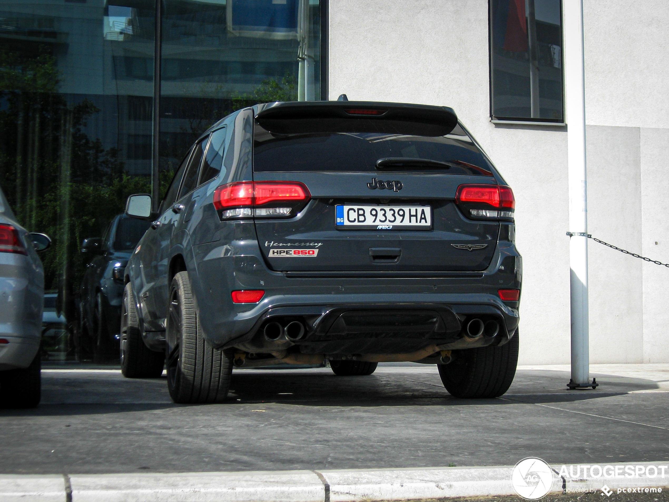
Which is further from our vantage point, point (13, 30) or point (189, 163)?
point (13, 30)

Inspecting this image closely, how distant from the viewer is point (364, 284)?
15.0 feet

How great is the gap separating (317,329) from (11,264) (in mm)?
1733

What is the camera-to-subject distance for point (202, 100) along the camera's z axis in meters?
9.61

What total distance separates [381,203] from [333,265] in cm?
45

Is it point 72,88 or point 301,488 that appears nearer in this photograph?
point 301,488

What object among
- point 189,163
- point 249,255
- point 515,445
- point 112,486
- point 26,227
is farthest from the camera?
point 26,227

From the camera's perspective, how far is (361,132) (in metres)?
5.00

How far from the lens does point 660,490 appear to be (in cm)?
310

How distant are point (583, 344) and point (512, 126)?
445cm

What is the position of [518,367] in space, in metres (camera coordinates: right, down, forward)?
(2.22, 1.41, 9.91)

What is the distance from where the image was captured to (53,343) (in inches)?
352

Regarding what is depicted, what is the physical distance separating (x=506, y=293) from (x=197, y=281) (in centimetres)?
181

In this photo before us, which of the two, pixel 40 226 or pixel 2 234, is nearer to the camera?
pixel 2 234

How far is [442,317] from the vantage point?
182 inches

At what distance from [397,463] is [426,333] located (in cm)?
146

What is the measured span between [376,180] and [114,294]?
5351 mm

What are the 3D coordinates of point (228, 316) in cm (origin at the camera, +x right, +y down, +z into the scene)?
(-59, 37, 455)

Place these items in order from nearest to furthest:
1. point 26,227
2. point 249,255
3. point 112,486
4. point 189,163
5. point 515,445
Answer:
point 112,486, point 515,445, point 249,255, point 189,163, point 26,227

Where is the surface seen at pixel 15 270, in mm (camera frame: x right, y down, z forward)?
(-1776, 107, 4559)

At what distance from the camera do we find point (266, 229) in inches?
177

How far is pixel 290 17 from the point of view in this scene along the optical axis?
9969 mm

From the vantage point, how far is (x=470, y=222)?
477 centimetres
